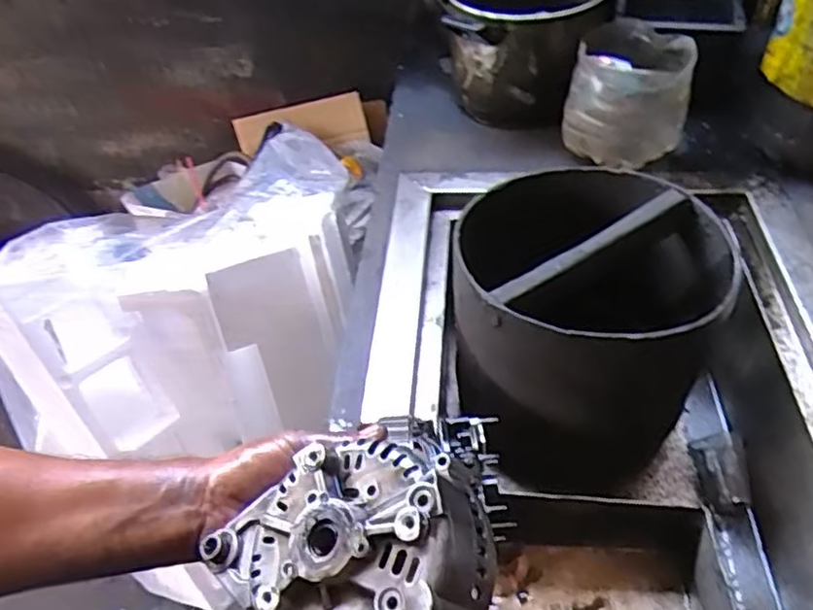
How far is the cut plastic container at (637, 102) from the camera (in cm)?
95.1
